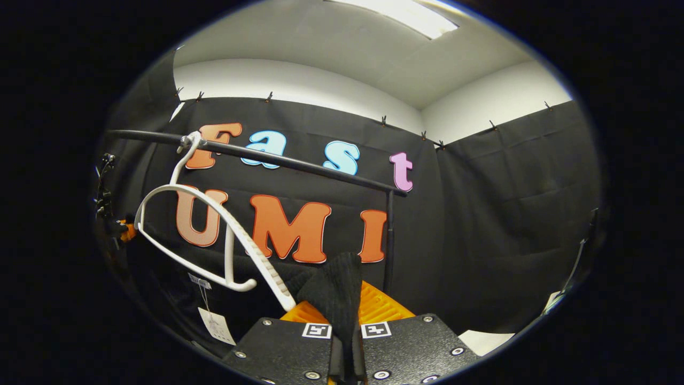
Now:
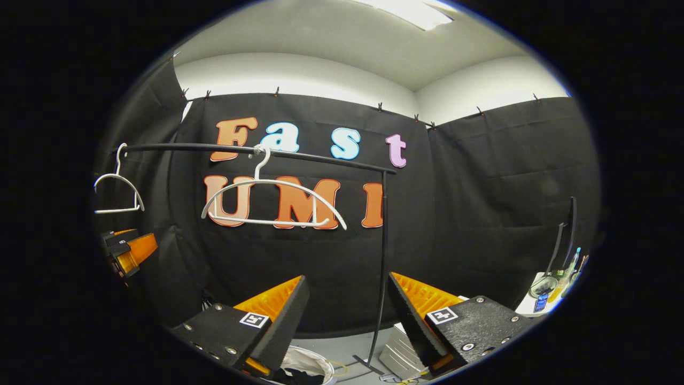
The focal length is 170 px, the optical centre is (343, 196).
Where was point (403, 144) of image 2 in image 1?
[409, 164]
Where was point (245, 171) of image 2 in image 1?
[219, 184]
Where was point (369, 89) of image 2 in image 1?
[372, 103]
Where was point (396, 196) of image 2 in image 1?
[400, 225]
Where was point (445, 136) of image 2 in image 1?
[456, 156]
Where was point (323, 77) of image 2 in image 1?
[325, 91]
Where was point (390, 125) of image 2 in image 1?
[395, 142]
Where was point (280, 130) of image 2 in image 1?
[265, 140]
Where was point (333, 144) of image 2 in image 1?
[326, 160]
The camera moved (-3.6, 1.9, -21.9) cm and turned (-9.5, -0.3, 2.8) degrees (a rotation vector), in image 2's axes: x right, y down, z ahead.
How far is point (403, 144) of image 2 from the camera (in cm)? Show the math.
Match in image 1: (409, 164)
Lens distortion: too large to triangulate
Depth ~ 128.1 cm
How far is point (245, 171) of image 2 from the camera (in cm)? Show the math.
Match in image 1: (219, 184)
Lens distortion: too large to triangulate
Depth ~ 91.2 cm
